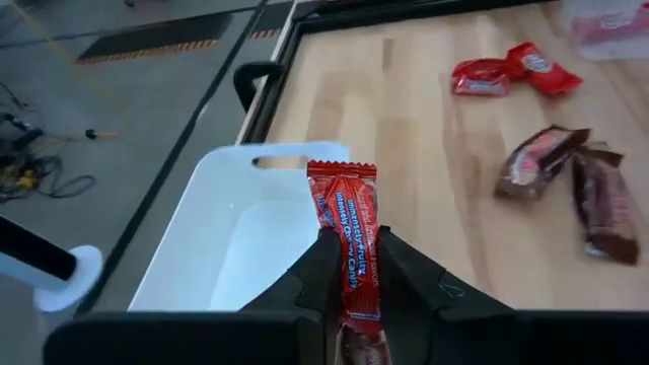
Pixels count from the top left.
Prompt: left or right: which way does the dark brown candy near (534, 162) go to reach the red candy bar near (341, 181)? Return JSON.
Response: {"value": "left"}

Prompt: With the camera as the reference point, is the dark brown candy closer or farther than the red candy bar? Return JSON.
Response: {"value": "farther"}

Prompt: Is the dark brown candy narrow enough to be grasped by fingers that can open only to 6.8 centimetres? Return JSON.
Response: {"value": true}

